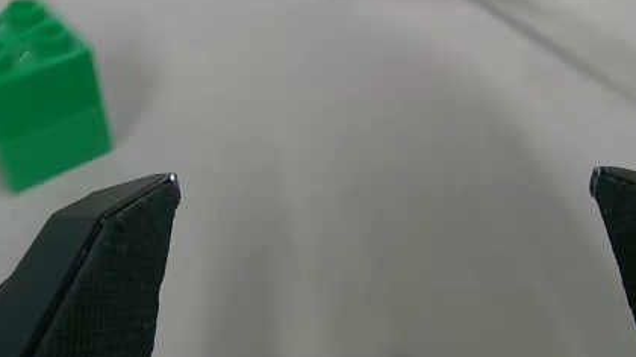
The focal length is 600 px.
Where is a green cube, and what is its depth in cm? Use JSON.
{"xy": [20, 68], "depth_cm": 14.7}
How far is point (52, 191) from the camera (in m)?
0.17
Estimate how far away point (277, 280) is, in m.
0.15
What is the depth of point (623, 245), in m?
0.09
